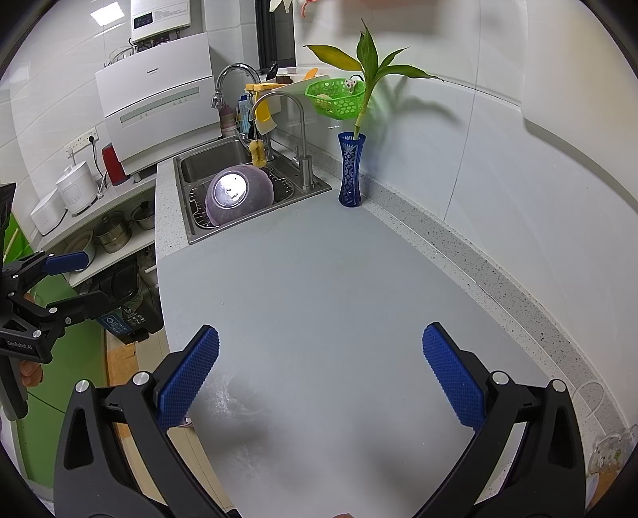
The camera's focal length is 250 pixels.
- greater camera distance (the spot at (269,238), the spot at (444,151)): The spot at (269,238).
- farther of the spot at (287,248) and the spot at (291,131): The spot at (291,131).
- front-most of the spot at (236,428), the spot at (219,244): The spot at (236,428).
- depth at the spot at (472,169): 332 mm.
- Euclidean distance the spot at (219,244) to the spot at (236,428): 378 mm.
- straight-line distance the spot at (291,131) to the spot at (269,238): 517 mm.
